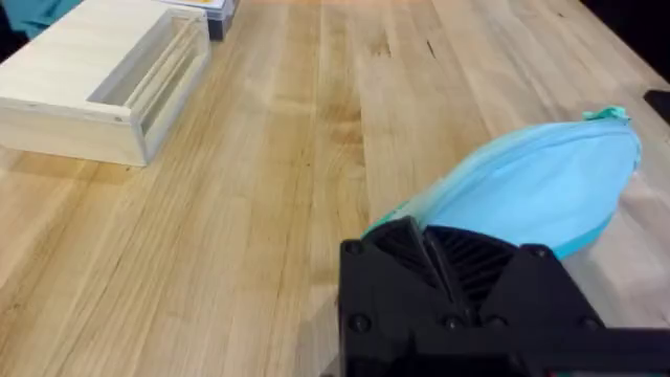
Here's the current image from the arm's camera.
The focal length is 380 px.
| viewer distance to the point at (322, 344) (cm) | 23 |
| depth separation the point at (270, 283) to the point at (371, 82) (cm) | 18 |
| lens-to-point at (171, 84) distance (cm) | 36 |
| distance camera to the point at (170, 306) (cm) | 23 |
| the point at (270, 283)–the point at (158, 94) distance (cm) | 19 |
